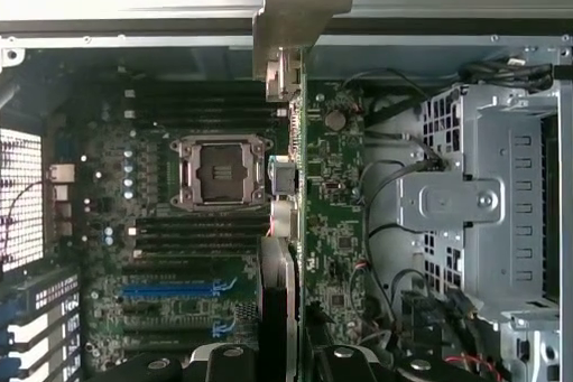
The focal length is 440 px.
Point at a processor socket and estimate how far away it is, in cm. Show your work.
Position in the image: (220, 165)
Opposite edges: (220, 134), (220, 208)
Size in the image = 208 - 134 = 74 px
Physical size: about 7.4 cm
Distance = focal length * physical size / size in the image = 440 * 7.4 / 74 = 44.0 cm
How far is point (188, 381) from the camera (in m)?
0.10
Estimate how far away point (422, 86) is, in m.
0.44
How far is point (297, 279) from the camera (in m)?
0.13
